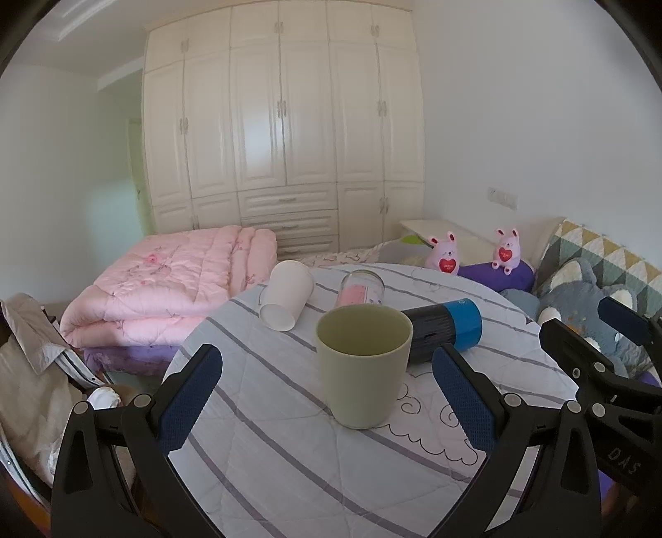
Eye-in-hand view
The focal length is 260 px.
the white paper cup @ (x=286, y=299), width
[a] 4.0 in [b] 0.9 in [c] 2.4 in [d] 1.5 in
c
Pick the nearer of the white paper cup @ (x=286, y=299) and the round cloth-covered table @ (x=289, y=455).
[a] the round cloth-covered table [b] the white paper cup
a
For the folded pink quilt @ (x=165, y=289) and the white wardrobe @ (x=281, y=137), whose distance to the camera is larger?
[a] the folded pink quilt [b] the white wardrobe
b
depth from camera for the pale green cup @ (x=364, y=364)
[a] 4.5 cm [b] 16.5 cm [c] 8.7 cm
b
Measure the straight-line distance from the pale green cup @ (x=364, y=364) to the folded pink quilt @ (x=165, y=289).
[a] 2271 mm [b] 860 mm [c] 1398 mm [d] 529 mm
b
